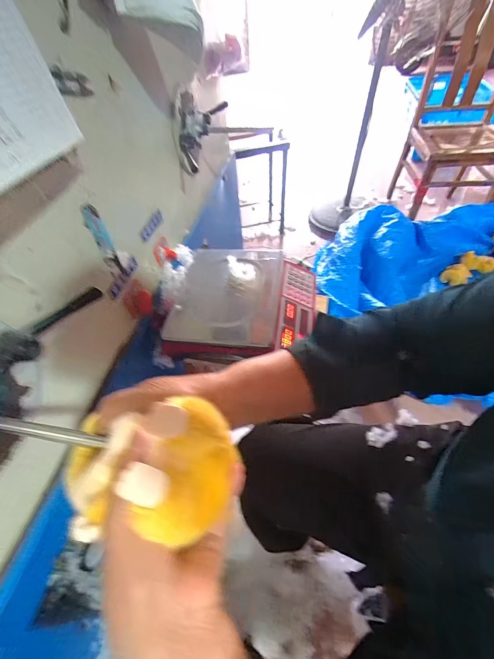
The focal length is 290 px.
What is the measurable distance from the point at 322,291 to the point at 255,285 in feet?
1.789

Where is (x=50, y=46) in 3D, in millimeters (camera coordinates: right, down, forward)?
(-239, -343, 358)

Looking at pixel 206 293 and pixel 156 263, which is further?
pixel 206 293

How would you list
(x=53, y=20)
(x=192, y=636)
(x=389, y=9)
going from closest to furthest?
(x=192, y=636)
(x=53, y=20)
(x=389, y=9)

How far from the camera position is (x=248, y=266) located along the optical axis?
67.7 centimetres

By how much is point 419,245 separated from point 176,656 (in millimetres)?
1647

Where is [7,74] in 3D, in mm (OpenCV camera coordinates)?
(-221, -235, 272)

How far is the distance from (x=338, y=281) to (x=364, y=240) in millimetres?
261

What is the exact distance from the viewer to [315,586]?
2.315 ft

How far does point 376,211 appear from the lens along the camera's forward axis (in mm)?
1395

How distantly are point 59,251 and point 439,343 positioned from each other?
470 millimetres

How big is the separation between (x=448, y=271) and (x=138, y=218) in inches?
54.36

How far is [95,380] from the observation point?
0.502m

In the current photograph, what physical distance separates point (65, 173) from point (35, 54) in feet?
0.395

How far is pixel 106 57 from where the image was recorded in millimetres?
434

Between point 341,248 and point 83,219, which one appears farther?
point 341,248

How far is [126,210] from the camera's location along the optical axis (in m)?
0.542

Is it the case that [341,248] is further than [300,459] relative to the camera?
Yes

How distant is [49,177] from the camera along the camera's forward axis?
37.2 cm

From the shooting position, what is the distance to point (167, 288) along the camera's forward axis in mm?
657

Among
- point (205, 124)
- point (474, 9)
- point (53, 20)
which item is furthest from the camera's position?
point (474, 9)

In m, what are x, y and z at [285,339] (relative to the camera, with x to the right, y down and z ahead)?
(0.080, 0.020, 0.611)

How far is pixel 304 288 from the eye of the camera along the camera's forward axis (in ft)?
2.364
